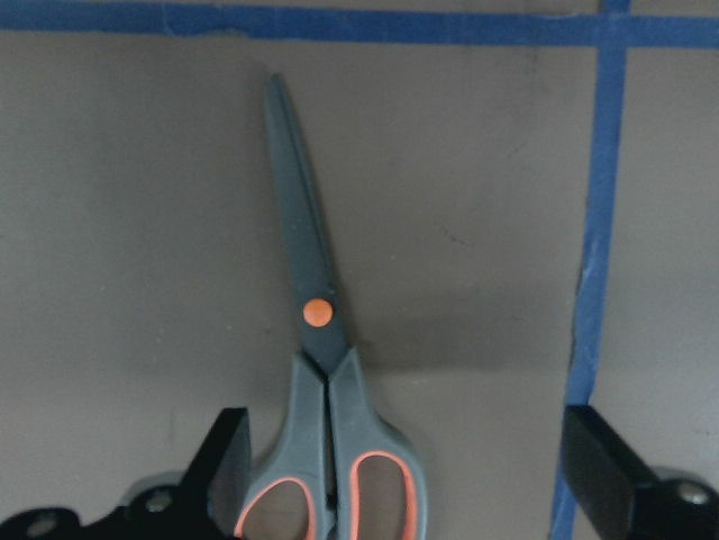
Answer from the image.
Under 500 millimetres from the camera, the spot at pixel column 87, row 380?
yep
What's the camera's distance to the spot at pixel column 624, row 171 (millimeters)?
approx. 179 millimetres
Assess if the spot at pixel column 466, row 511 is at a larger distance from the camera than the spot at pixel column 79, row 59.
yep
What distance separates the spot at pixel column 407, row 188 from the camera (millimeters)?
approx. 181 millimetres
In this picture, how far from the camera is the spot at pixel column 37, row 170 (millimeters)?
approx. 178 millimetres
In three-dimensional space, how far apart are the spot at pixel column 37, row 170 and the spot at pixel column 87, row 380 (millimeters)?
approx. 77 millimetres
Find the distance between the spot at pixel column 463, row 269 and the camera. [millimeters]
approx. 186 millimetres
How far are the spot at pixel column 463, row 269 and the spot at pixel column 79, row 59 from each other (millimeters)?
approx. 149 millimetres
